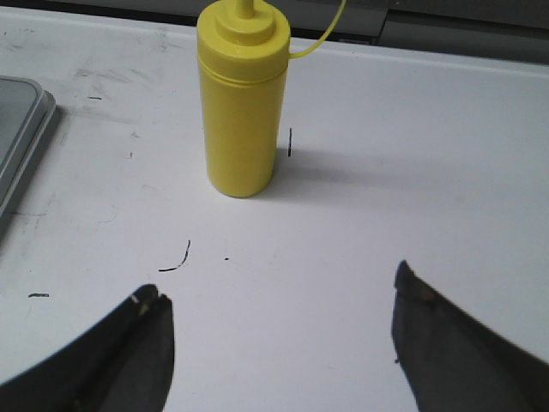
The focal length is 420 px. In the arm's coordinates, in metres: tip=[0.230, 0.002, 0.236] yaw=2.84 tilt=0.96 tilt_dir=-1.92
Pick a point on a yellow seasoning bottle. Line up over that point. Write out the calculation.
Yellow seasoning bottle: at (244, 55)
Spot straight below the gripper: below the image
Gap right in the image ≈ -0.015 m
Gap up in the image ≈ 0.177 m
Image right, in the arm's axes = (cos(yaw), sin(yaw)) = (cos(2.84), sin(2.84)) = (-0.955, 0.297)
Image up, in the arm's axes = (-sin(yaw), cos(yaw)) = (-0.297, -0.955)
Move = gap right * image right + gap up * image up = -0.015 * (-0.955, 0.297) + 0.177 * (-0.297, -0.955) = (-0.038, -0.173) m
New position = tip + move = (0.230, 0.002) + (-0.038, -0.173) = (0.192, -0.171) m
Length of the move = sqrt((-0.038)^2 + (-0.173)^2) = 0.177 m
Lined up to begin with (within 0.02 m)? 0.177 >= 0.02, so no
